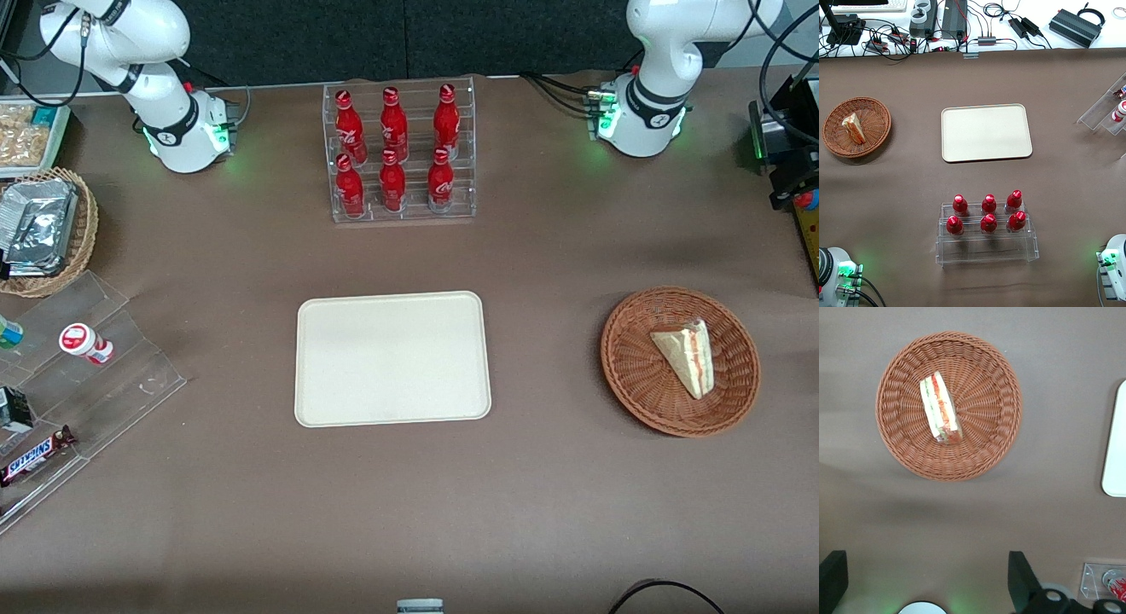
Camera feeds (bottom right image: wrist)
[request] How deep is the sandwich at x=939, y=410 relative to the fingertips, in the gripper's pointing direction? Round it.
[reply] Approximately 0.36 metres
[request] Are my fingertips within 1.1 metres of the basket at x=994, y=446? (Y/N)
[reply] Y
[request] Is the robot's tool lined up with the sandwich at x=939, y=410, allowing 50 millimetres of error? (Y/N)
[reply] N
